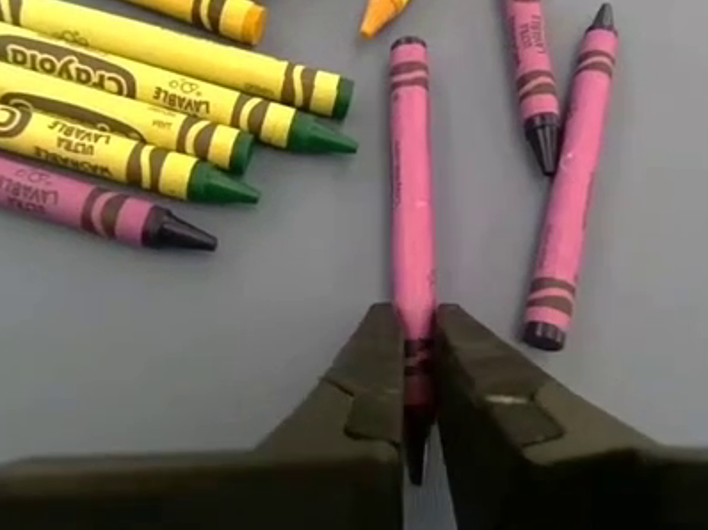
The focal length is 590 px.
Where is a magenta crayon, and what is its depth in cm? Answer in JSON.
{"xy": [415, 256], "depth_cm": 11.3}
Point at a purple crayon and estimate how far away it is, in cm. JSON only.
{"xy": [8, 184], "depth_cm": 10.5}
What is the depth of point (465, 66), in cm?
13.8
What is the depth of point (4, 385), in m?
0.099
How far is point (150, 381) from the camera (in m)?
0.103
